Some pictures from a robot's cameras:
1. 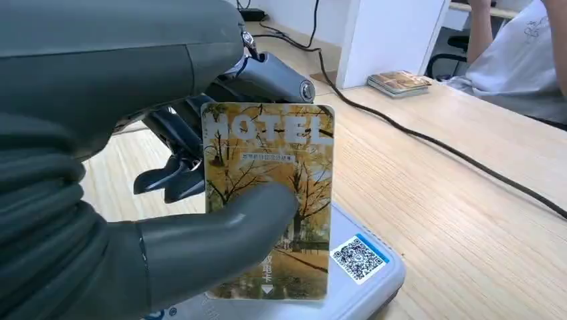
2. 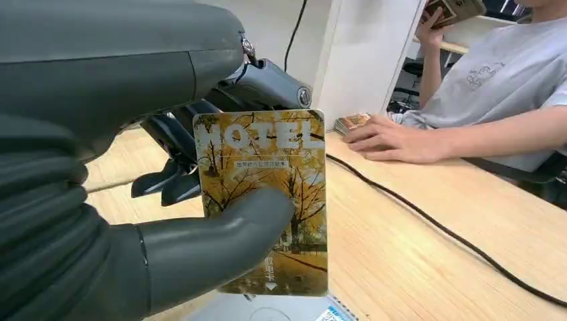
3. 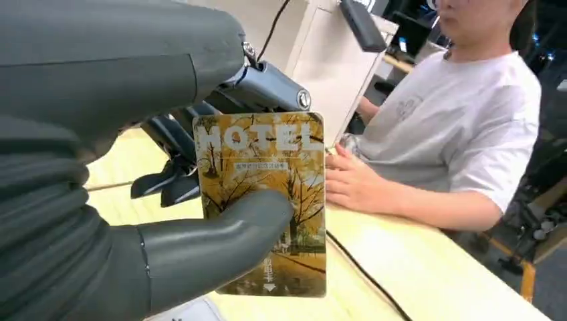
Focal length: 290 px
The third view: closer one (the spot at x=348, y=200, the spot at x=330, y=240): spot at x=330, y=240
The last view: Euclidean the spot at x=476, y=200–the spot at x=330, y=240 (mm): 261
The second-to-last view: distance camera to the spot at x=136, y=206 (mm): 278
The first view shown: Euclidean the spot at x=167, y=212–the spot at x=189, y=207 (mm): 15
